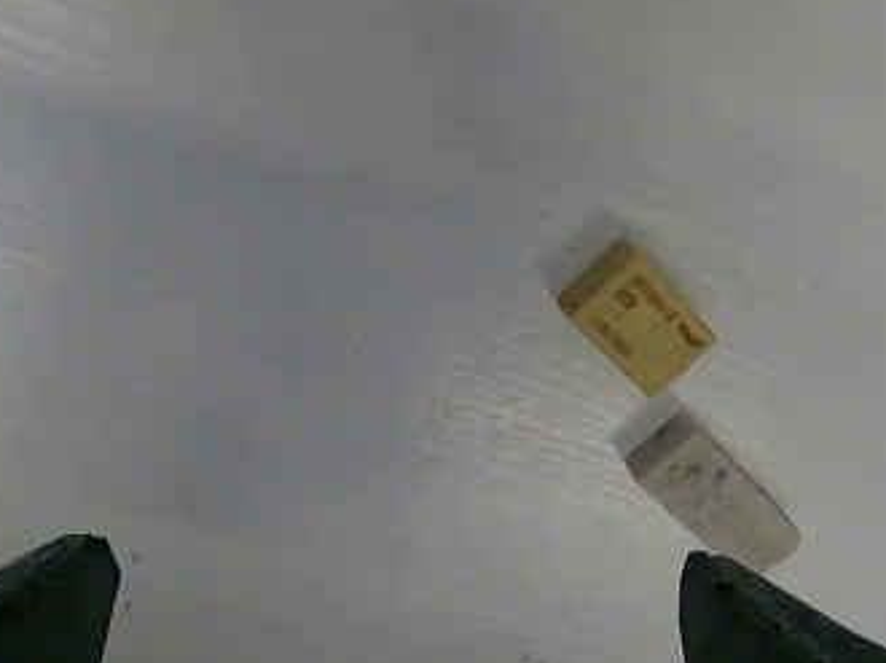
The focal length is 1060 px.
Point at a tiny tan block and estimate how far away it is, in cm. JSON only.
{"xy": [632, 312], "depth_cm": 24.2}
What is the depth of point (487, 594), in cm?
29.2
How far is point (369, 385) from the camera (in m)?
0.253
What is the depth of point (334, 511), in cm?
26.9
